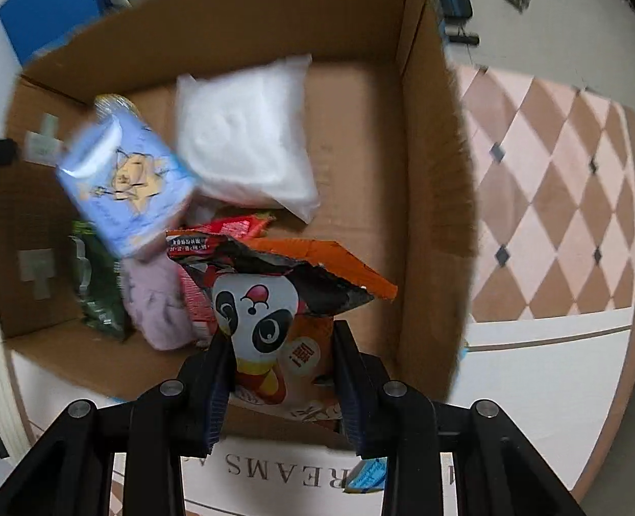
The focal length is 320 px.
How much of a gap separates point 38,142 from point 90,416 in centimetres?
27.9

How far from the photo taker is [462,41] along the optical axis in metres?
0.80

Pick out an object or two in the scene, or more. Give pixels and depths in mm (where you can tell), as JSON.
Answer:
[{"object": "torn orange panda snack bag", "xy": [285, 315], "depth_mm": 99}, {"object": "diamond-patterned mat", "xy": [555, 187]}]

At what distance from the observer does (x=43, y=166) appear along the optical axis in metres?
0.20

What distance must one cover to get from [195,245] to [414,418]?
0.09m

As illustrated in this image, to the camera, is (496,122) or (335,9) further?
(496,122)

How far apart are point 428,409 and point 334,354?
41mm

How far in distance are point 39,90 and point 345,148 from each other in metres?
0.29

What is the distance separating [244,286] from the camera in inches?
4.00

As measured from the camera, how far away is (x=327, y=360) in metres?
0.11

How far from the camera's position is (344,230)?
22.9cm

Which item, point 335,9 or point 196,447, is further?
point 335,9

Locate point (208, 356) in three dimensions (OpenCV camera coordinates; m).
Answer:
(-0.033, 0.031, 0.091)

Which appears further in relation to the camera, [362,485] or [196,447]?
[362,485]

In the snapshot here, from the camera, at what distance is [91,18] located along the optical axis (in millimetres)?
411

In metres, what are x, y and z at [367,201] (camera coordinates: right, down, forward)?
(0.037, -0.040, 0.226)

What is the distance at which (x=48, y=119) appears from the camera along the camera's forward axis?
19.3cm

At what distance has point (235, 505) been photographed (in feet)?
0.86
